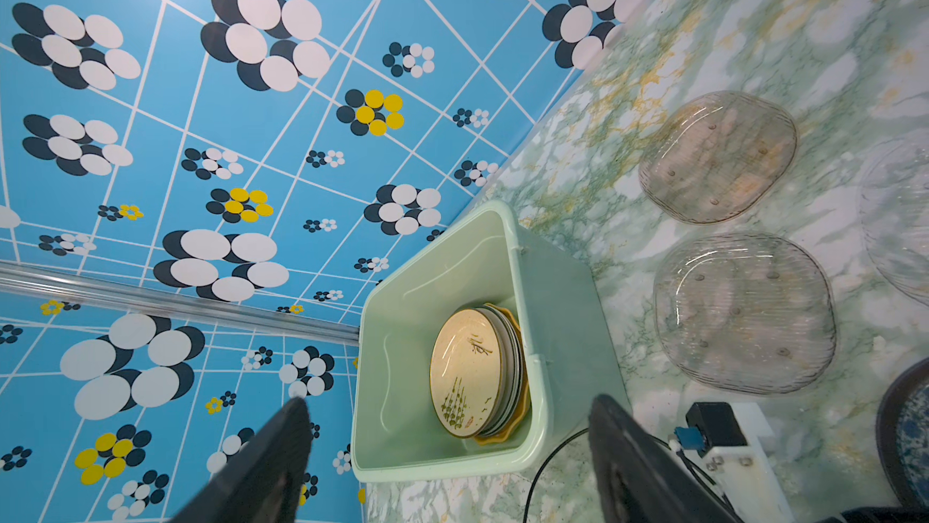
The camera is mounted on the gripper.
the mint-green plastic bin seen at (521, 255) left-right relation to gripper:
Right.
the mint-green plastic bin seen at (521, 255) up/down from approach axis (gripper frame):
Down by 11.9 cm.
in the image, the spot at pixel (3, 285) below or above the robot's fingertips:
Above.
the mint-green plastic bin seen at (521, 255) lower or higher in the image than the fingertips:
Higher.
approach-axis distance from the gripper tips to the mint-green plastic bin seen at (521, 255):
26.0 cm.
